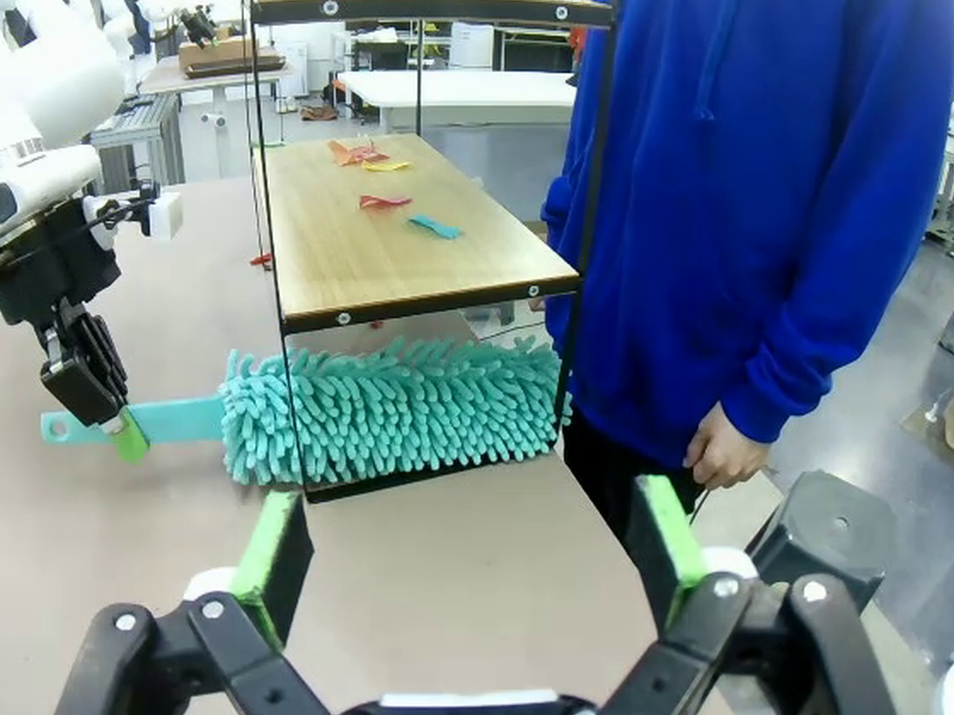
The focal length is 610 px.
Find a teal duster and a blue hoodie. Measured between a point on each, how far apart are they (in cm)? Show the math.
Teal duster: pixel (390, 407), depth ≈ 45.1 cm
Blue hoodie: pixel (748, 155), depth ≈ 41.3 cm
Gap in the image plane ≈ 33.0 cm
Depth gap = 45.1 - 41.3 = 3.8 cm
Total distance = sqrt(gap in the image plane^2 + depth gap^2) = sqrt(33.0^2 + 3.8^2) = 33.2 cm
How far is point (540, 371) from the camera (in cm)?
49.1
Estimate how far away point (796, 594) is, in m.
0.082
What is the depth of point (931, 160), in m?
0.318
